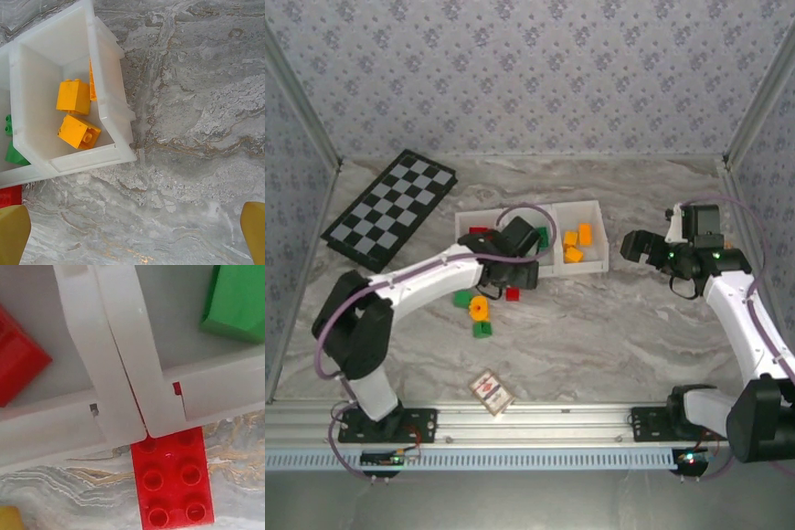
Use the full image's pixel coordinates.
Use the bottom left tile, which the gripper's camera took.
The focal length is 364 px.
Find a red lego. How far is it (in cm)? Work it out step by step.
Position in the image: (172, 482)
Opposite edges: (136, 485), (208, 474)
Span in pixels = sqrt((208 - 136)^2 + (485 - 474)^2) = 73 px
True span ≈ 3.1 cm
Distance from the camera = focal length * true span / span in pixels = 364 * 3.1 / 73 = 15.5 cm
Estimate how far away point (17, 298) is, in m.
0.169
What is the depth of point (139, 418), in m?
0.131
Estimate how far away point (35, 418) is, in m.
0.128
